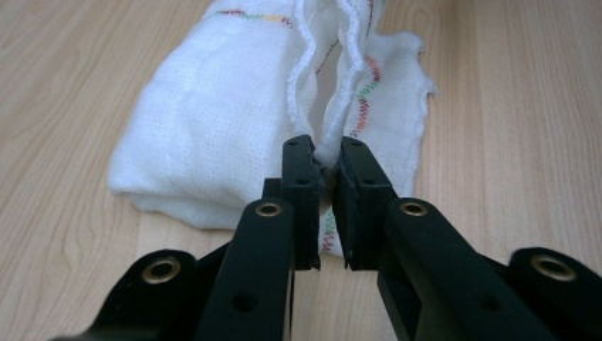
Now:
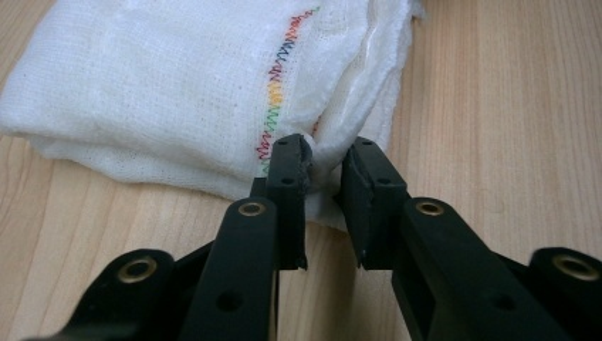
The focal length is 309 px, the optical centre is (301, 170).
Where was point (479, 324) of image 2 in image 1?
on the gripper
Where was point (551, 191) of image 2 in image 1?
[546, 239]
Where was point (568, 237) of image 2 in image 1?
hidden
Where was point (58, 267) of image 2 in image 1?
hidden
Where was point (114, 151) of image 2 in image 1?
[195, 203]
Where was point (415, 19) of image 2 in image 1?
[429, 95]
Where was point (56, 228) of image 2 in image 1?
hidden
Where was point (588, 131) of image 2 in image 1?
[574, 190]
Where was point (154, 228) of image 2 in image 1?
hidden
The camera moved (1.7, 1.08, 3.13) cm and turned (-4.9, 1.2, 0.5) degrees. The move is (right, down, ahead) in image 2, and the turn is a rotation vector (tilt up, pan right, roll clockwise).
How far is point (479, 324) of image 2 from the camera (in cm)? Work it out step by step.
In image 1: it moves with the camera, so can't triangulate
Estimated depth: about 4.5 cm
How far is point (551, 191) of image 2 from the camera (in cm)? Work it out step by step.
In image 1: (546, 239)
Lens distortion: small
With the camera's turn undone = (546, 239) rotated by (4.9, -1.2, -0.5) degrees = (533, 209)
Shift in x = 533 - 551 = -18 px
Pixels from centre = 533 - 301 = 232 px
Depth = (focal length * move right - pixels from centre * move ahead) / shift = (309 * 1.7 - 232 * 3.13) / (-18) = (525.3 - 726.16) / (-18) = -200.86 / (-18) = 11.2 cm
